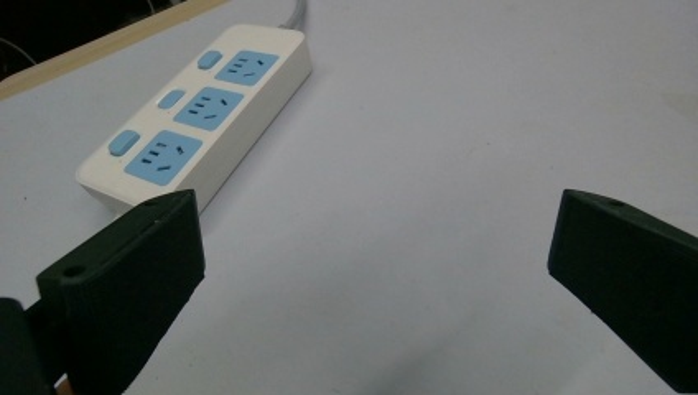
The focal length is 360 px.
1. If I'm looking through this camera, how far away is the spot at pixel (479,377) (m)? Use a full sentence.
The camera sees the spot at pixel (479,377) at a depth of 0.142 metres.
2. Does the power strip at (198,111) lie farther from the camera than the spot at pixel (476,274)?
yes
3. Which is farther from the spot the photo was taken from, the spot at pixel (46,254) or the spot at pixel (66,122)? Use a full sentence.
Out of the spot at pixel (46,254) and the spot at pixel (66,122), the one further from the camera is the spot at pixel (66,122).
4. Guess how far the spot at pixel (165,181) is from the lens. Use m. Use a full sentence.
The camera is separated from the spot at pixel (165,181) by 0.186 metres.
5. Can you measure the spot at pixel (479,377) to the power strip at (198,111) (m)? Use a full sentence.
distance from the spot at pixel (479,377) to the power strip at (198,111) is roughly 0.204 metres
